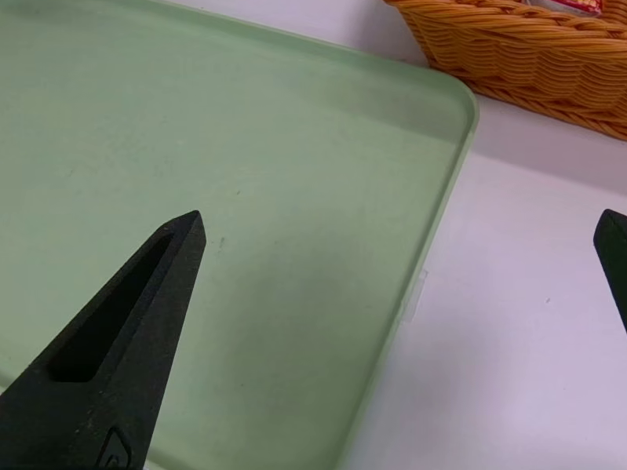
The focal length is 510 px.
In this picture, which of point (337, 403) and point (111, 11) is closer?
point (337, 403)

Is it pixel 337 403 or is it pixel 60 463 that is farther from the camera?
pixel 337 403

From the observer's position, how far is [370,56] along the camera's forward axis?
33.3 centimetres

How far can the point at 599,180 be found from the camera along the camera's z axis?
0.926ft

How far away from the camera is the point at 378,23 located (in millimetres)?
367

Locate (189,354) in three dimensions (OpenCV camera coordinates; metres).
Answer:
(-0.061, 0.060, 0.259)

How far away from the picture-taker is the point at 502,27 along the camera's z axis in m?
0.23

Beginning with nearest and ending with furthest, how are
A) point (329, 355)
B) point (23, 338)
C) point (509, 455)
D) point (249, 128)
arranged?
1. point (509, 455)
2. point (329, 355)
3. point (23, 338)
4. point (249, 128)

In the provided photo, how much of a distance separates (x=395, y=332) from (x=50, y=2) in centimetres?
36.8

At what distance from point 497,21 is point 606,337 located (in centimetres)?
16.1

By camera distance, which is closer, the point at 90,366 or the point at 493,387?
the point at 90,366

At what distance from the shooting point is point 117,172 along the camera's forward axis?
1.056 feet

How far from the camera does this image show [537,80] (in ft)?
0.93

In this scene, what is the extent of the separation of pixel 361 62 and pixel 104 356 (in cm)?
29.4

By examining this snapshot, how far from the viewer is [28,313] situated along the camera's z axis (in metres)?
0.28

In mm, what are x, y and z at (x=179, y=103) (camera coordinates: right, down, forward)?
(-87, -86, 345)

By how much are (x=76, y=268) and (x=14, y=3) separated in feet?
0.83

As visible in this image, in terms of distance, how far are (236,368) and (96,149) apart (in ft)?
0.57

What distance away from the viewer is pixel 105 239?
29.9 centimetres

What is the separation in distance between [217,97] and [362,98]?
96mm

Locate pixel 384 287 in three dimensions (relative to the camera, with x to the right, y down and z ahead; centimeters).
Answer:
(3.8, 2.8, 26.5)

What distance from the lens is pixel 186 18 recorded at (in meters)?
0.38

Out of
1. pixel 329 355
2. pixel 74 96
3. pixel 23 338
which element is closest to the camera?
pixel 329 355
